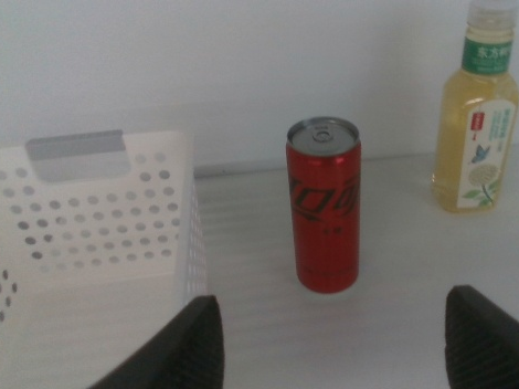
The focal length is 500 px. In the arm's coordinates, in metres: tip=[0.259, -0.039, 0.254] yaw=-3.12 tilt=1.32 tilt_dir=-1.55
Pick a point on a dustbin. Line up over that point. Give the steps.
Dustbin: at (99, 210)
Spot straight below the gripper: below the picture
Gap right in the picture ≈ -0.185 m
Gap up in the picture ≈ 0.251 m
Picture right, in the arm's axes = (cos(yaw), sin(yaw)) = (cos(-3.12), sin(-3.12)) = (-1.000, -0.022)
Picture up, in the arm's axes = (-sin(yaw), cos(yaw)) = (0.022, -1.000)
Move = gap right · picture right + gap up · picture up = -0.185 · (-1.000, -0.022) + 0.251 · (0.022, -1.000) = (0.191, -0.247) m
New position = tip + move = (0.259, -0.039) + (0.191, -0.247) = (0.450, -0.286) m
Distance to move = √(0.191² + (-0.247)²) = 0.312 m
Already lined up (within 0.02 m)? 0.312 ≥ 0.02, so no
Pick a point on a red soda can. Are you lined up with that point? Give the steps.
Red soda can: at (324, 207)
Spot straight below the gripper: below the picture
Gap right in the picture ≈ -0.001 m
Gap up in the picture ≈ 0.210 m
Picture right, in the arm's axes = (cos(yaw), sin(yaw)) = (cos(-3.12), sin(-3.12)) = (-1.000, -0.022)
Picture up, in the arm's axes = (-sin(yaw), cos(yaw)) = (0.022, -1.000)
Move = gap right · picture right + gap up · picture up = -0.001 · (-1.000, -0.022) + 0.210 · (0.022, -1.000) = (0.006, -0.210) m
New position = tip + move = (0.259, -0.039) + (0.006, -0.210) = (0.265, -0.249) m
Distance to move = √(0.006² + (-0.210)²) = 0.210 m
Lined up (within 0.02 m)? 0.210 ≥ 0.02, so no
